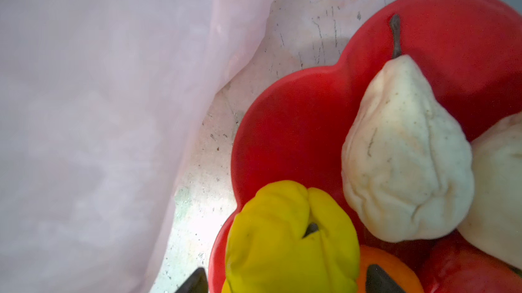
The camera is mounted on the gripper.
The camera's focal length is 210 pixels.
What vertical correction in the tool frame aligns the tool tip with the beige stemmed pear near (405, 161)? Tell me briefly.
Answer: Should be 4.3 cm up.
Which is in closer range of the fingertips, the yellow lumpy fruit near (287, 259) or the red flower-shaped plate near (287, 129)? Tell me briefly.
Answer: Closest is the yellow lumpy fruit.
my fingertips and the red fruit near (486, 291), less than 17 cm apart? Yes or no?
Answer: yes
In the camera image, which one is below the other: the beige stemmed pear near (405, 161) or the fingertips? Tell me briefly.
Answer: The fingertips appear below the beige stemmed pear near (405, 161) in the camera image.
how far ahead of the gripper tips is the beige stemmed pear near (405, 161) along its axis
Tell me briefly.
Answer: About 2.0 cm.
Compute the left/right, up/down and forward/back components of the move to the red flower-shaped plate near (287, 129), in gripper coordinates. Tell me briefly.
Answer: Move 0.3 cm right, 4.3 cm up and 5.6 cm forward.
